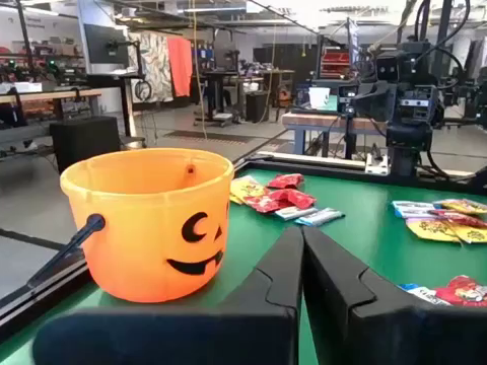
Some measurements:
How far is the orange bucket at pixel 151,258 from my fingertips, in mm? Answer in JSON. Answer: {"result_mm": 236}
